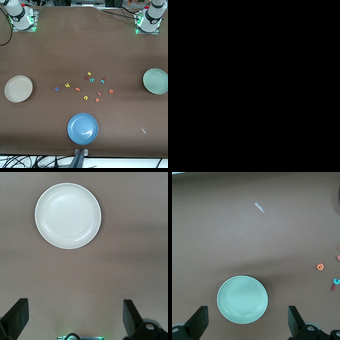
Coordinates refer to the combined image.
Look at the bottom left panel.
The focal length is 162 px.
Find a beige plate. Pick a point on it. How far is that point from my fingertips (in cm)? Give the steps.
Where the fingertips would meet: at (77, 302), depth ≈ 16.4 cm
Beige plate: at (68, 215), depth ≈ 50.5 cm
Forward = object depth − fingertip depth = 50.5 − 16.4 = 34.1 cm
Right of the fingertips ≈ -5.0 cm
Down from the fingertips ≈ -14.8 cm
Distance = √(forward² + right² + down²) = √(34.1² + (-5.0)² + (-14.8)²) = 37.5 cm
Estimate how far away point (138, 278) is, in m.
0.58
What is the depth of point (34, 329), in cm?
65.2
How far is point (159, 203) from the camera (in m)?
0.50
